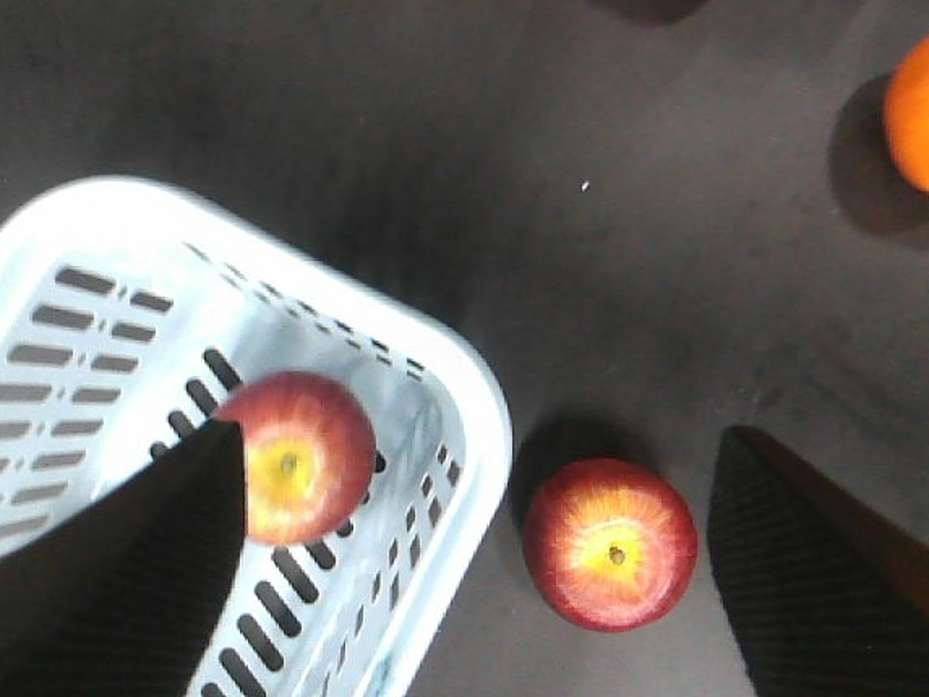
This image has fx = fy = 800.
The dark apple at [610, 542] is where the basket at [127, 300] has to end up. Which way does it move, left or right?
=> right
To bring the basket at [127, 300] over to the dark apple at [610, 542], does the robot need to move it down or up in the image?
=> down
